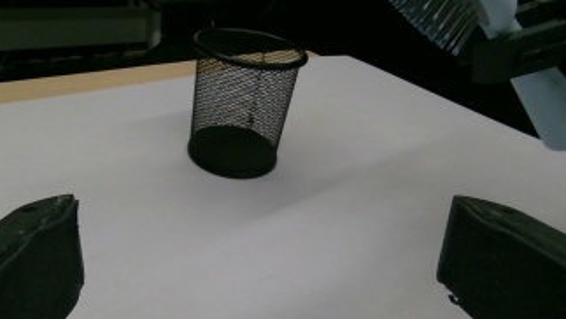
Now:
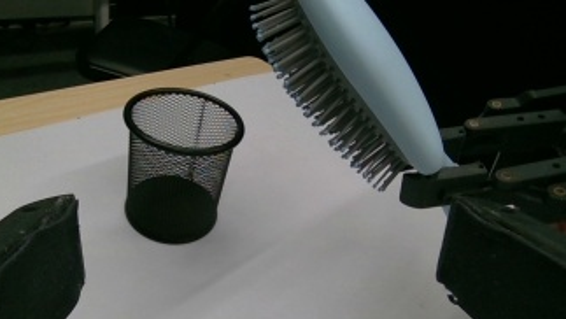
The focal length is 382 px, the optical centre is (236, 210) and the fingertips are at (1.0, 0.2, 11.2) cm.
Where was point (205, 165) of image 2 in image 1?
[271, 86]
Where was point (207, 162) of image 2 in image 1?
[273, 80]
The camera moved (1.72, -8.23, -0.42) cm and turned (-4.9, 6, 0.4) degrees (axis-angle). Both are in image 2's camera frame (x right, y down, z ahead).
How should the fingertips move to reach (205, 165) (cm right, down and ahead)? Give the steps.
Match in image 1: (271, 86)
Lens distortion: small
Corrected for the turn = (271, 86) rotated by (4.9, -6, -0.4) degrees = (230, 49)
Disparity in y = 49 - 165 = -116 px
Pixels from centre = 49 - 210 = -161 px
Depth = (focal length × move down - pixels from centre × move ahead) / disparity = (382 × (-8.23) - (-161) × (-0.42)) / (-116) = (-3143.86 - 67.62) / (-116) = -3211.48 / (-116) = 27.7 cm
Right of the camera = (x - centre x) × depth / focal length = (205 - 236) × 27.7 / 382 = -2.2 cm
Down from the camera = (y - centre y) × depth / focal length = (165 - 210) × 27.7 / 382 = -3.3 cm
Offset = (right, down, depth) - fingertips = (-2.2, -3.3, 27.7) - (1.0, 0.2, 11.2) = (-3.2, -3.5, 16.5) cm
Between the fingers? no
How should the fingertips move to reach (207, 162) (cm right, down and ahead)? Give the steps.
Match in image 1: (273, 80)
Lens distortion: small
Corrected for the turn = (273, 80) rotated by (4.9, -6, -0.4) degrees = (232, 43)
Disparity in y = 43 - 162 = -119 px
Pixels from centre = 43 - 210 = -167 px
Depth = (focal length × move down - pixels from centre × move ahead) / disparity = (382 × (-8.23) - (-167) × (-0.42)) / (-119) = (-3143.86 - 70.14) / (-119) = -3214 / (-119) = 27.0 cm
Right of the camera = (x - centre x) × depth / focal length = (207 - 236) × 27.0 / 382 = -2.0 cm
Down from the camera = (y - centre y) × depth / focal length = (162 - 210) × 27.0 / 382 = -3.4 cm
Offset = (right, down, depth) - fingertips = (-2.0, -3.4, 27.0) - (1.0, 0.2, 11.2) = (-3.0, -3.6, 15.8) cm
Between the fingers? no
